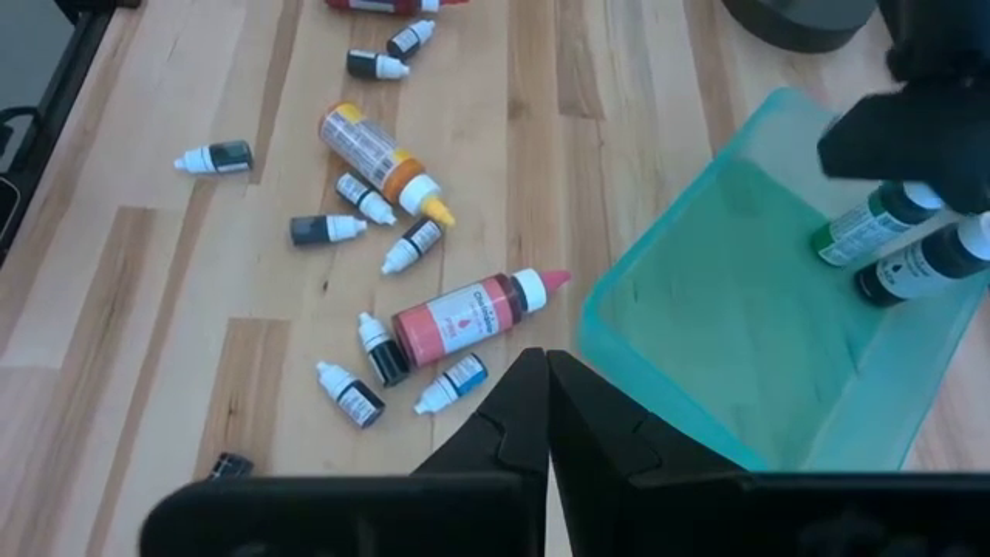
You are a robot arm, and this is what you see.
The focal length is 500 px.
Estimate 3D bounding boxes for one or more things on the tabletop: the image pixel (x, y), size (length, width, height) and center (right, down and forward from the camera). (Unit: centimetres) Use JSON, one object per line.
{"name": "small dropper bottle", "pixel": [350, 393], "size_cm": [4.8, 1.8, 2.0], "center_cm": [-8.8, 6.9, 30.1]}
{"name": "small dropper bottle", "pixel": [389, 361], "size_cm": [4.9, 1.9, 1.8], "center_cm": [-7.1, 4.4, 31.5]}
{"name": "small dropper bottle", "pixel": [319, 229], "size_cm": [4.7, 1.7, 1.9], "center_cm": [-11.1, -3.0, 34.1]}
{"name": "small dropper bottle", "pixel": [424, 234], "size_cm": [4.6, 1.8, 1.9], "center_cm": [-5.8, -1.9, 34.3]}
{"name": "orange bottle", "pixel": [395, 172], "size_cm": [11.3, 3.0, 3.6], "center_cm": [-7.5, -7.2, 35.4]}
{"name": "small dropper bottle", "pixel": [229, 157], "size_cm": [5.1, 1.8, 1.7], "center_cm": [-19.6, -8.1, 35.1]}
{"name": "small dropper bottle", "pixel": [351, 189], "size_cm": [4.8, 1.5, 1.7], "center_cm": [-9.0, -5.2, 35.4]}
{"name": "small dropper bottle", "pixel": [365, 64], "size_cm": [4.6, 1.4, 1.8], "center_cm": [-9.2, -16.6, 40.1]}

